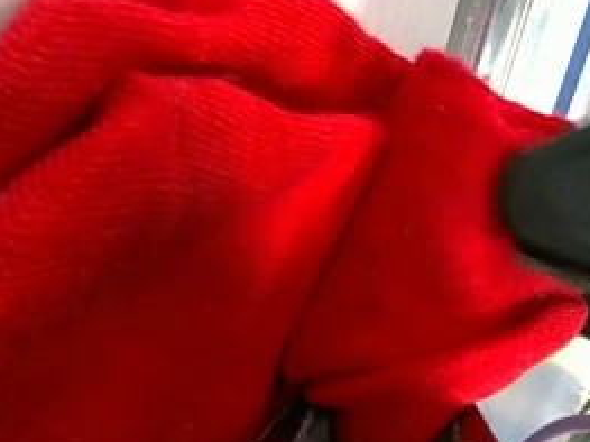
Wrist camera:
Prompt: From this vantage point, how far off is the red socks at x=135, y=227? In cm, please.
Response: 8.4 centimeters

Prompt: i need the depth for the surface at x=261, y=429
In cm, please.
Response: 12.2 centimeters

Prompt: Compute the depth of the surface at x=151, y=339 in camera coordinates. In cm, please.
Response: 9.5 centimeters

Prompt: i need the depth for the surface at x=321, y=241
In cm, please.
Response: 11.7 centimeters

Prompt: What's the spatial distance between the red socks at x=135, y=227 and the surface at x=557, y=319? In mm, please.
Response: 65 millimeters

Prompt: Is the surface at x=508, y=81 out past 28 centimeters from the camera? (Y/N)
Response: N

